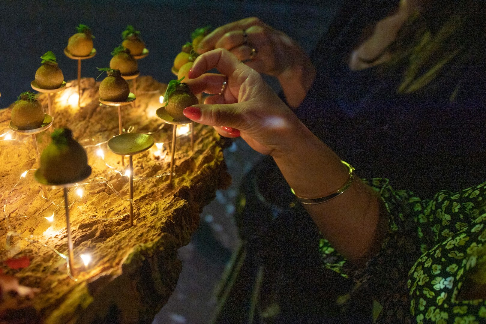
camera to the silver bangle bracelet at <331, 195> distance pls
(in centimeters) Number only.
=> 46.2
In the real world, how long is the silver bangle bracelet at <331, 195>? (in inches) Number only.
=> 2.4
